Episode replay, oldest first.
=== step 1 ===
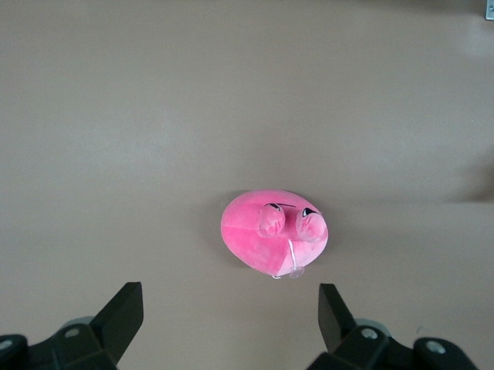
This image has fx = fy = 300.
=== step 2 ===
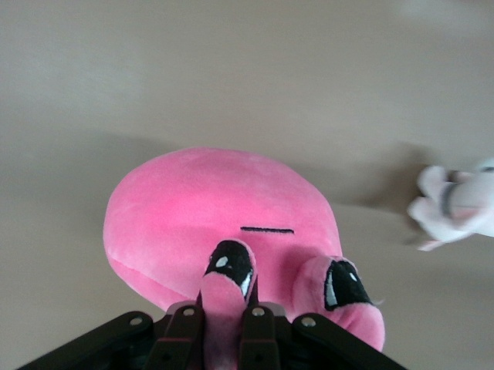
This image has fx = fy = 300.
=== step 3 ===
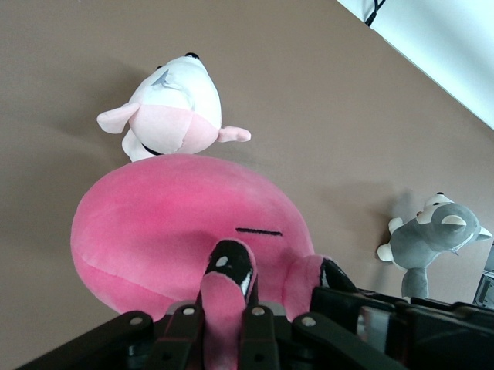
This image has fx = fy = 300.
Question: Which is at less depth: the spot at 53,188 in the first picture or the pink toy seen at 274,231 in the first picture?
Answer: The pink toy seen at 274,231 in the first picture

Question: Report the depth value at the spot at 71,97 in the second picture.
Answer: 41.1 cm

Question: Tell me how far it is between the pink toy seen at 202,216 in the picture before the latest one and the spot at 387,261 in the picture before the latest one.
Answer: 44.5 cm

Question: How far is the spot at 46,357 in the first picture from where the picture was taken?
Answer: 10.0 cm

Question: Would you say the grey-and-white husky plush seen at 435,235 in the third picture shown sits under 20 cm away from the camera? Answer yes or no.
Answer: No

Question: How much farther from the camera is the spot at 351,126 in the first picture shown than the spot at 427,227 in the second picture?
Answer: 11.3 cm

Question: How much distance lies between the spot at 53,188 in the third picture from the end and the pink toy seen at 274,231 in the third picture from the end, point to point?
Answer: 46.3 cm

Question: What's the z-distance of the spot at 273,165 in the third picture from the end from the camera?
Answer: 60.0 cm

